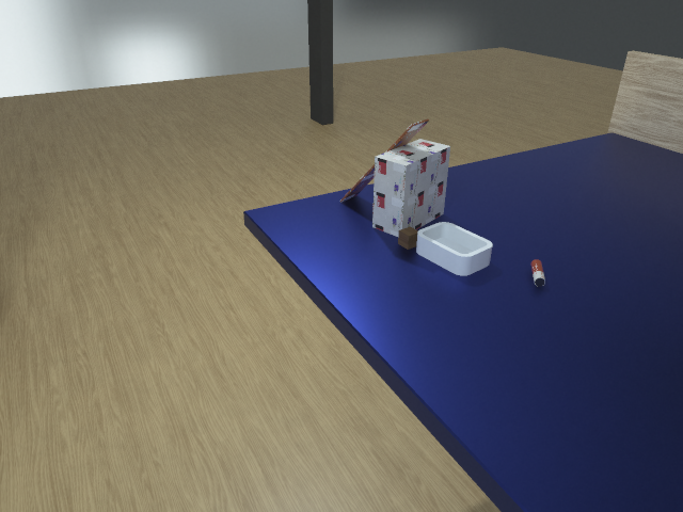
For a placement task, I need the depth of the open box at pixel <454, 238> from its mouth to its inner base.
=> 2.3 centimeters
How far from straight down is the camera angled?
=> 60 degrees
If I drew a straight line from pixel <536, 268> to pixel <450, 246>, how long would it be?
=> 12.7 centimeters
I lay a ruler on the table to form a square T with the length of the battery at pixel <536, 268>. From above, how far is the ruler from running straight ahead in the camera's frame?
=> 78 degrees
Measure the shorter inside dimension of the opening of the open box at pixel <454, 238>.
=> 5.4 centimeters
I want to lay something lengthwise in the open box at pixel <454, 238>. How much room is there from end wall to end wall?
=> 8.5 centimeters
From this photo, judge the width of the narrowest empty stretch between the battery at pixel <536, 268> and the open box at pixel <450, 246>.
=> 5.6 centimeters
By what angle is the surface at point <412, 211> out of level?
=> 90 degrees
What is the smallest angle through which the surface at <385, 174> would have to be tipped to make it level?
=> 90 degrees
